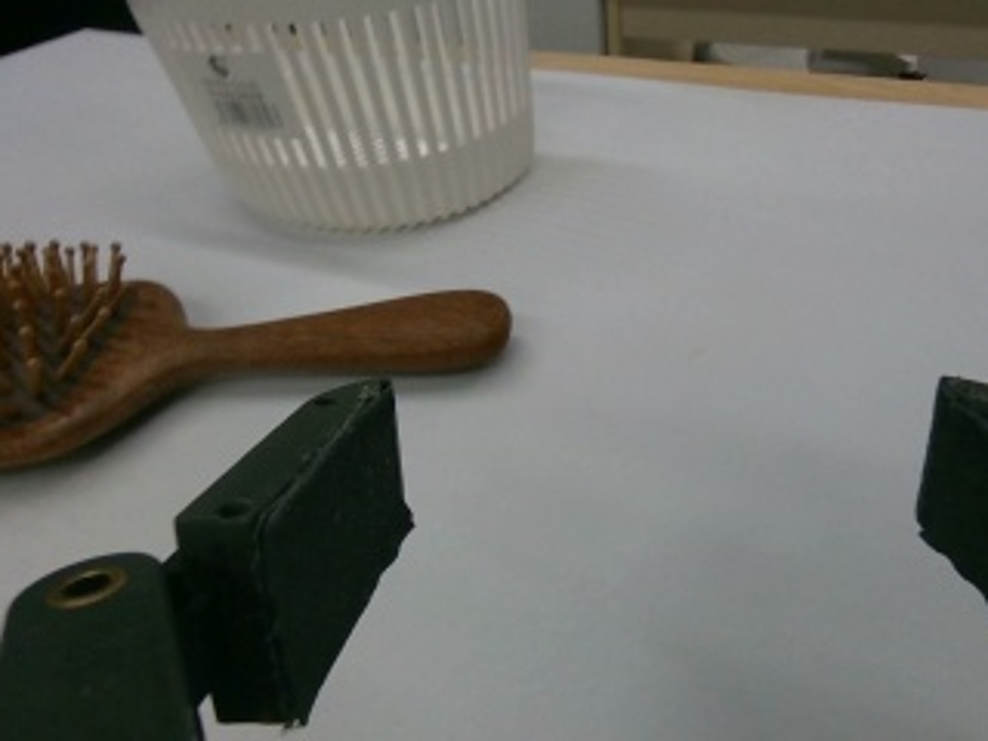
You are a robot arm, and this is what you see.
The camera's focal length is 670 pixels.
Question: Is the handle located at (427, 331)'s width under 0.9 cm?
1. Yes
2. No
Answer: 2. No

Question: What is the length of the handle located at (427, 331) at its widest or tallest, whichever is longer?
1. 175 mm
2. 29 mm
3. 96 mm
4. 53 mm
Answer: 3. 96 mm

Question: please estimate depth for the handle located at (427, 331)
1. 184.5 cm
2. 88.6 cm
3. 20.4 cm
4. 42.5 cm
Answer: 3. 20.4 cm

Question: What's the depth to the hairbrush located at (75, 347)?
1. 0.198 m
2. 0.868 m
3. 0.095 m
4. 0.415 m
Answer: 1. 0.198 m

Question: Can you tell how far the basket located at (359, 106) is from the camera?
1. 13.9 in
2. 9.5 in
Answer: 2. 9.5 in

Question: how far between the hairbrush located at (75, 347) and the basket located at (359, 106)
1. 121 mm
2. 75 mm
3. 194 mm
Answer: 1. 121 mm

